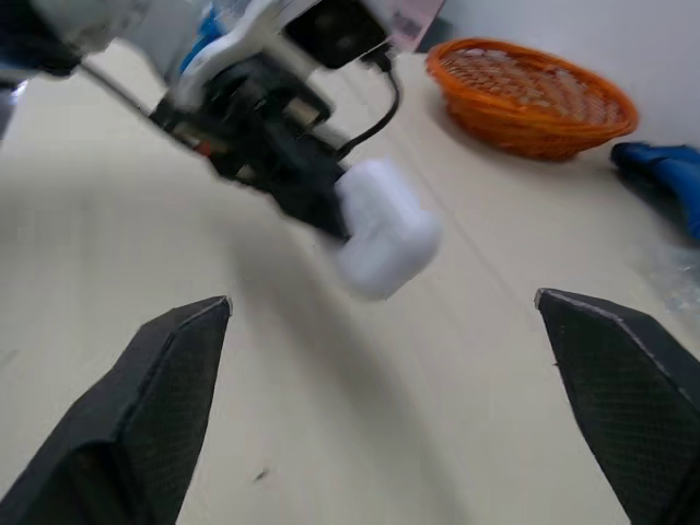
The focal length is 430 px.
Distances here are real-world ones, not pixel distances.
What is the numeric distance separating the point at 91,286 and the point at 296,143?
183mm

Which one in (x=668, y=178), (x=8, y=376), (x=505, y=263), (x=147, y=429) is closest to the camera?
(x=147, y=429)

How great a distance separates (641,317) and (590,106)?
2.245 ft

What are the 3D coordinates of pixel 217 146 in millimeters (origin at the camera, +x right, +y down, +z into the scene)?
(-68, -59, 214)

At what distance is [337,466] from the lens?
0.753 ft

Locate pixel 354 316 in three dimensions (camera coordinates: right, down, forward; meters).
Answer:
(0.002, 0.038, 0.308)

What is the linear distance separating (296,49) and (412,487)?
0.238 metres

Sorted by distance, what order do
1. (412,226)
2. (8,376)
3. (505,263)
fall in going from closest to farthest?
(412,226) < (8,376) < (505,263)

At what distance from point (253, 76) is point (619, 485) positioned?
0.673 ft

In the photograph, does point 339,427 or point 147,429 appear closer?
point 147,429

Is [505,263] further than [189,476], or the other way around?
[505,263]

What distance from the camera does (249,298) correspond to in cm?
29.9

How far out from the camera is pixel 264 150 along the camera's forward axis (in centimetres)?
19.7

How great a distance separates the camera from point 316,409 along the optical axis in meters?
0.250

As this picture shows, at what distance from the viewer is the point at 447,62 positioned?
649 millimetres

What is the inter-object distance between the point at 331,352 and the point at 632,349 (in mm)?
225

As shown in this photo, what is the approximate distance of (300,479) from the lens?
0.220 m

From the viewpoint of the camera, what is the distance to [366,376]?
274mm

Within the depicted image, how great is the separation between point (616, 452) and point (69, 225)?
0.356 metres

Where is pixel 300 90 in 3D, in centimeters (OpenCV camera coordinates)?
(-2.6, -8.8, 21.5)

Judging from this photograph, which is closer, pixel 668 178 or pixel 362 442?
pixel 362 442

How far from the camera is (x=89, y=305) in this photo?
268 mm

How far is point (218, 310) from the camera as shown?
0.094 meters
